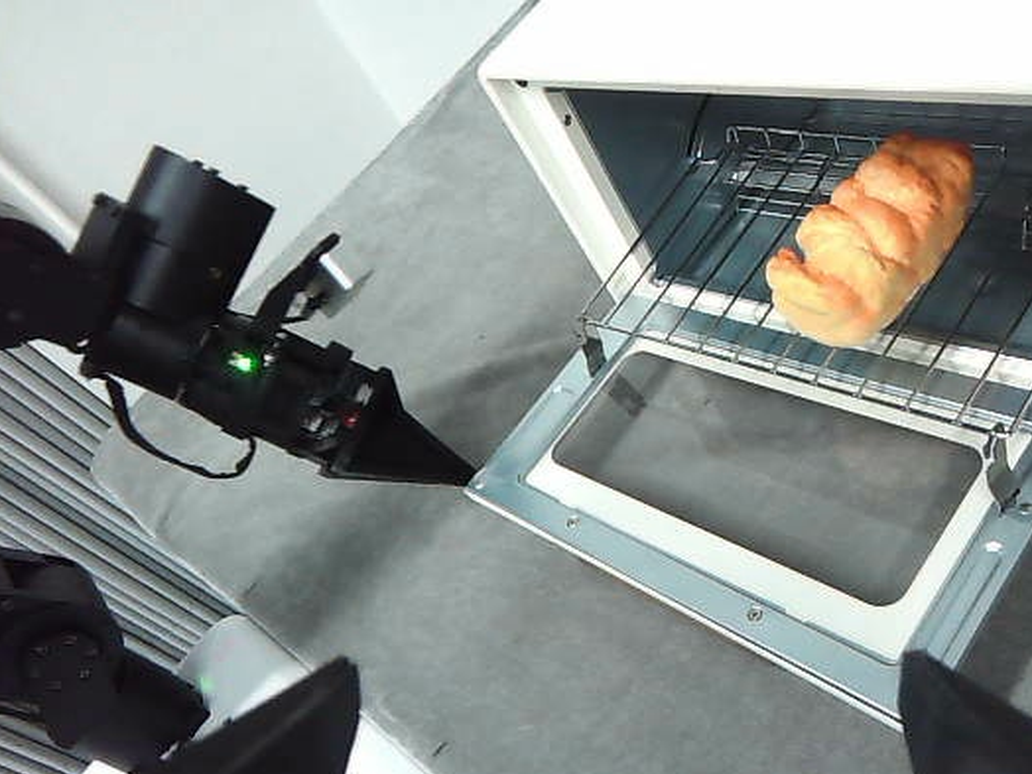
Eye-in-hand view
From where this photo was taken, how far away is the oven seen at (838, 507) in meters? 0.455
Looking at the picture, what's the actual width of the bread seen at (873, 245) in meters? 0.056
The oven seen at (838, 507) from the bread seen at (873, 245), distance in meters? 0.137
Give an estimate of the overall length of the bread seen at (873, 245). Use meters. 0.110
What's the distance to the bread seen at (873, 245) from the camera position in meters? 0.382
